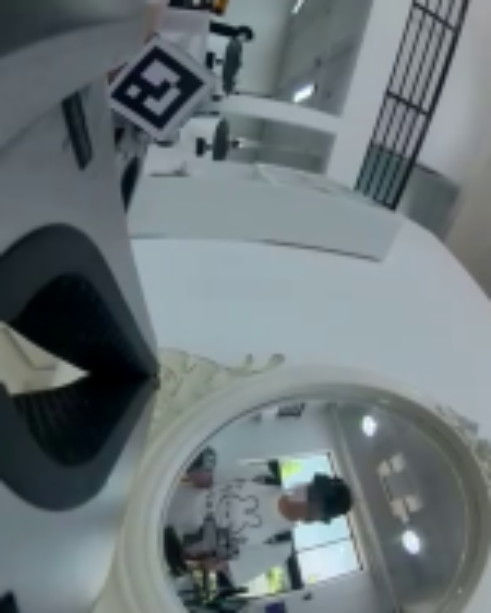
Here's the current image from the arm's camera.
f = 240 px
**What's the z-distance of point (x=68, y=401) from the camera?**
That's 3.4 inches.

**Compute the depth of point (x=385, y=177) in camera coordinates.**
Somewhere near 128.0 inches.

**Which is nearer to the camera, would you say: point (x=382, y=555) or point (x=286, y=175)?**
Point (x=382, y=555) is in front.

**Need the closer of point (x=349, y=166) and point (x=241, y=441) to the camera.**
That would be point (x=241, y=441).

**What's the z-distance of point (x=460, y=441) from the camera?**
Depth: 11.9 inches.

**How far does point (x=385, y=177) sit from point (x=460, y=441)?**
I get 161.2 inches.

